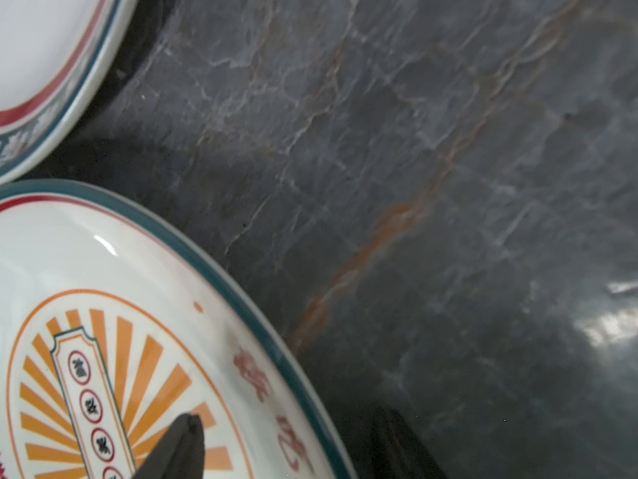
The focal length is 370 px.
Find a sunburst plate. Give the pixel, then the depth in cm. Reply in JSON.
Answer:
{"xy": [89, 348], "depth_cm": 13.3}

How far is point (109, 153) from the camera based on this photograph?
11.9cm

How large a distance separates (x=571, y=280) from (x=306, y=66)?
0.074 meters

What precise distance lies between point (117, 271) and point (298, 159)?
0.225ft

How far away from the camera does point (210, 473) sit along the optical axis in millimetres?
124

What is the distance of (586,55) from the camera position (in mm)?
74

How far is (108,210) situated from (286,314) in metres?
0.059

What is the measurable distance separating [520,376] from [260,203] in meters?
0.074

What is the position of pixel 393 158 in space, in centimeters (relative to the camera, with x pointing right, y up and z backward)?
(1.7, 1.8, -8.9)

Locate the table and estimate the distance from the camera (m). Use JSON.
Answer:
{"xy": [511, 120], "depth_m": 0.080}

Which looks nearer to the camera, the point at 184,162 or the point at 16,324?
the point at 184,162

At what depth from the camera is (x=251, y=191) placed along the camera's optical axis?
4.07 inches

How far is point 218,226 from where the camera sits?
4.30 inches

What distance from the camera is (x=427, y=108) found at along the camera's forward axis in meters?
0.085

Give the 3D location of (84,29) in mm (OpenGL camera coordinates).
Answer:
(-69, 58, -100)

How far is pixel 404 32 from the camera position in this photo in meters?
0.083

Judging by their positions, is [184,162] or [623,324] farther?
[184,162]

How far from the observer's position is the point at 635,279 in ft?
0.257

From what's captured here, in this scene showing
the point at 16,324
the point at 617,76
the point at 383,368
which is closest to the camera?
the point at 617,76
